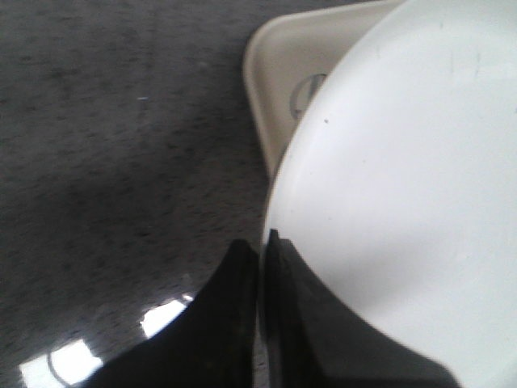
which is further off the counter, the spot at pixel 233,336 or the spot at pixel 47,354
the spot at pixel 233,336
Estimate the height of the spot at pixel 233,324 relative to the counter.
roughly 15 centimetres
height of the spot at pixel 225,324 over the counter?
roughly 15 centimetres
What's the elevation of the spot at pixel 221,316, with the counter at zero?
roughly 15 centimetres
